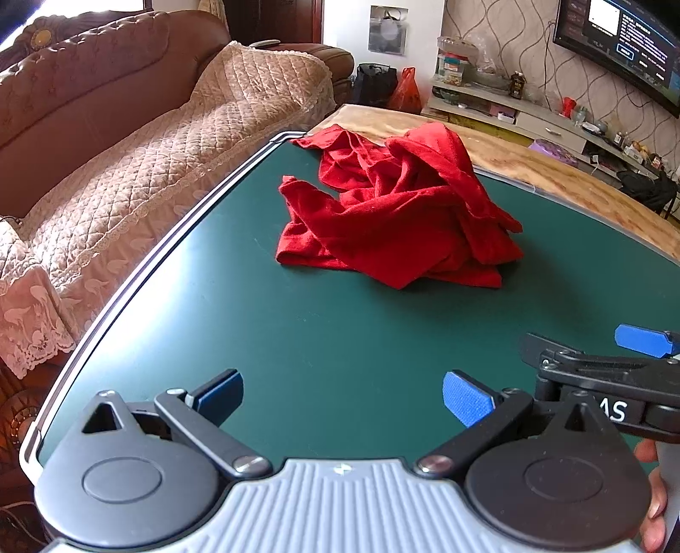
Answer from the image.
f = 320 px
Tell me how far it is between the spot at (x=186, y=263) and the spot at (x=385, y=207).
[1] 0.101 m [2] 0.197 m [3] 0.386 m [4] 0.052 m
[2] 0.197 m
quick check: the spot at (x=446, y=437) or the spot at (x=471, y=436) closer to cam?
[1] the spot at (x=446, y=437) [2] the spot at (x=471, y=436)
[2] the spot at (x=471, y=436)
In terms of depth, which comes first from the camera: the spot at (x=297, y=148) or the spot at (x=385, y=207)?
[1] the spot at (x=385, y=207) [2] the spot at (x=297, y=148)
[1] the spot at (x=385, y=207)
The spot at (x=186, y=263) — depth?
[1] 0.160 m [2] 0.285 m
[2] 0.285 m
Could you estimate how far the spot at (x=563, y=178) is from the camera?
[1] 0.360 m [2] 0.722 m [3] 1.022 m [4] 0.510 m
[4] 0.510 m
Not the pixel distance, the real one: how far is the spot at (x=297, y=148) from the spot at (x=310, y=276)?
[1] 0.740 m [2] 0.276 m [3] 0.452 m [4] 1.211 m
[2] 0.276 m
